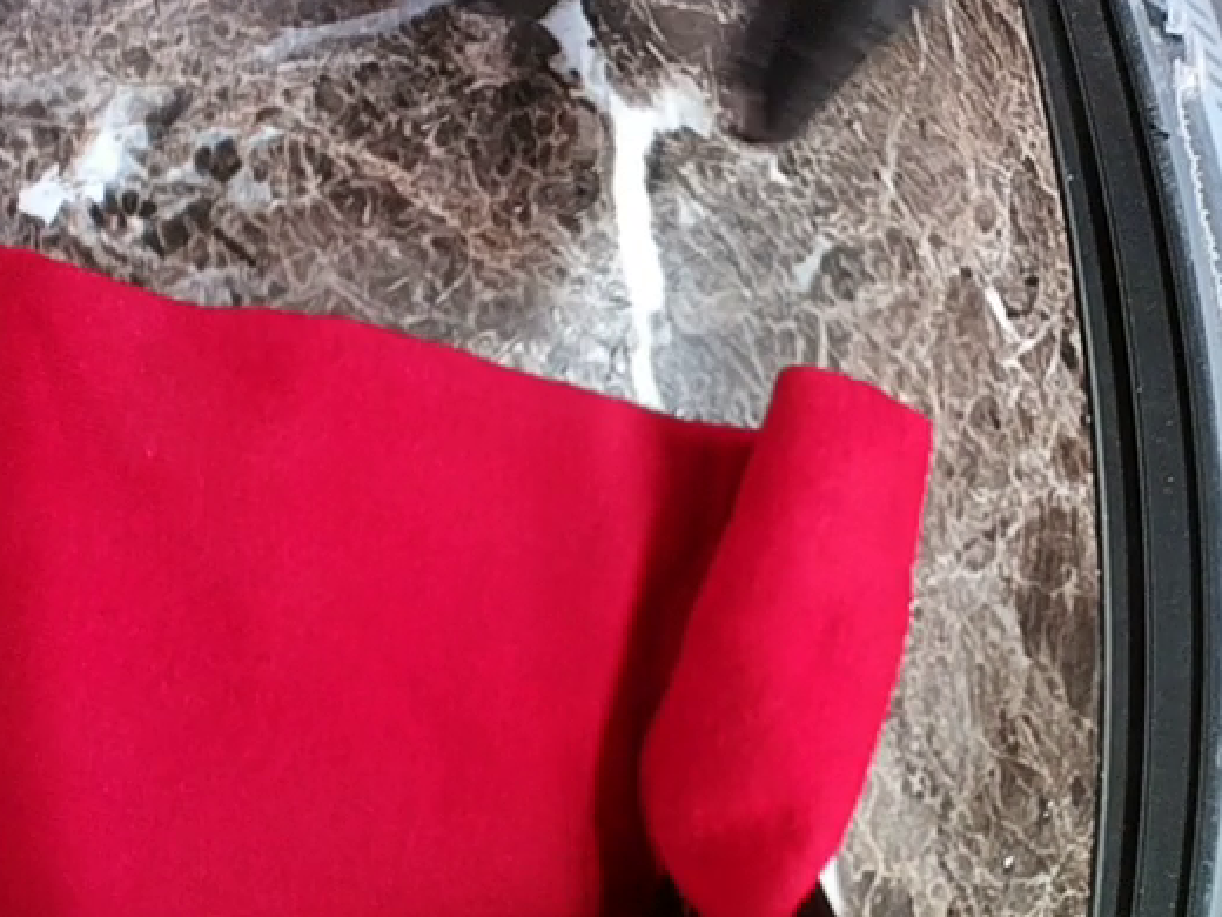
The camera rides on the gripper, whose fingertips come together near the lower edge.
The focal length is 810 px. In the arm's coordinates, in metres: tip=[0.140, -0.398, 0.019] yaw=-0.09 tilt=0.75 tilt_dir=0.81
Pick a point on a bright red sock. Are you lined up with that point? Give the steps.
Bright red sock: pixel (398, 645)
Where the gripper would land if lowered straight down: (702, 859)
Gap right in the picture: about -0.038 m
Gap up in the picture: about 0.031 m
Picture right, in the arm's axes = (cos(yaw), sin(yaw)) = (cos(-0.09), sin(-0.09)) = (0.996, -0.090)
Picture up, in the arm's axes = (-sin(yaw), cos(yaw)) = (0.090, 0.996)
Move = gap right * picture right + gap up * picture up = -0.038 * (0.996, -0.090) + 0.031 * (0.090, 0.996) = (-0.035, 0.034) m
Target = tip + move = (0.140, -0.398) + (-0.035, 0.034) = (0.105, -0.364) m
Distance to move = sqrt((-0.035)^2 + 0.034^2) = 0.049 m
Lined up (within 0.02 m)? 0.049 >= 0.02, so no
